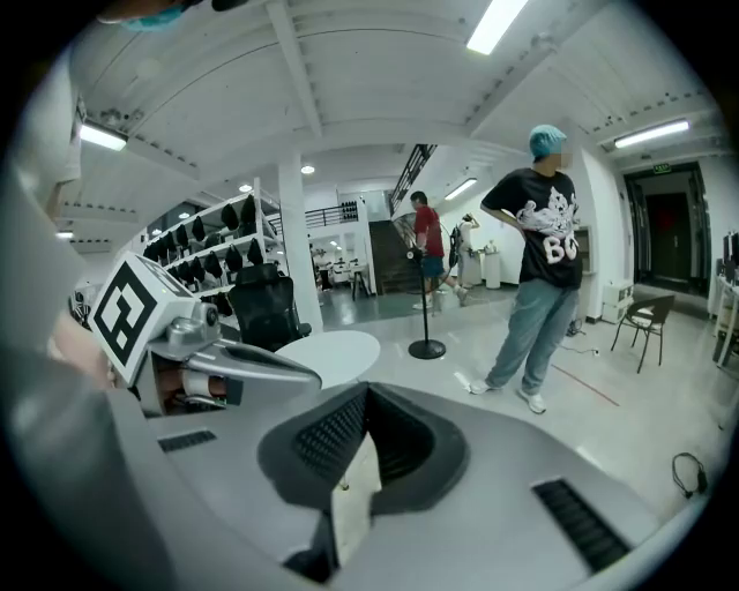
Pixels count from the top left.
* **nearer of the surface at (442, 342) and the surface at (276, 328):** The surface at (276, 328).
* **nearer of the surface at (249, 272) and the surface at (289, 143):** The surface at (249, 272).
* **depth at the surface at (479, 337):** 1.88 m.
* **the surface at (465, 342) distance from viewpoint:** 1.85 m.
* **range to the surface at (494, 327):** 2.06 m.
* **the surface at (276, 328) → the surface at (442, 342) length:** 1.76 m.
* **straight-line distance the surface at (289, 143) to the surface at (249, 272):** 1.80 m.
